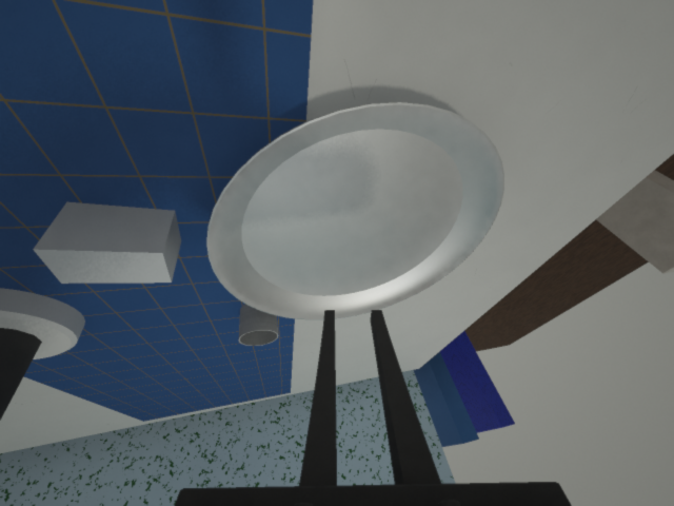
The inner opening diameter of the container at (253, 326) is 36 mm.
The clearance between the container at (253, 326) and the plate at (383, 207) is 13 mm.
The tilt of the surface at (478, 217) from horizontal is 42 degrees.
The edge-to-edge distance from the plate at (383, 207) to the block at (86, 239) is 21 mm.
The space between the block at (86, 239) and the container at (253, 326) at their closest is 102 mm.
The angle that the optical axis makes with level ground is 38 degrees.
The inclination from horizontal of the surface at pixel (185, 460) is 90 degrees.
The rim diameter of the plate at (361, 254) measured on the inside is 220 mm.
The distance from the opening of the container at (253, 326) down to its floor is 29 mm.
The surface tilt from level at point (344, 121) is 36 degrees.
